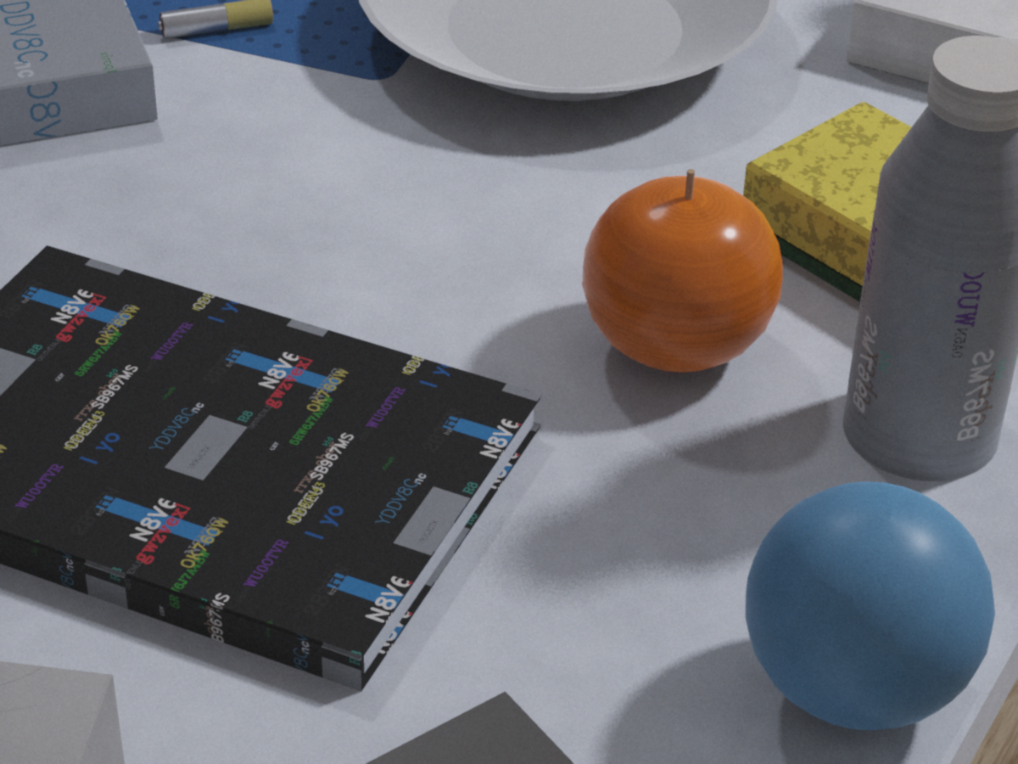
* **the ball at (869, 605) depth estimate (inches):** 22.6
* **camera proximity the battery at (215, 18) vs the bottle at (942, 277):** bottle
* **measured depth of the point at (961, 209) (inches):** 25.0
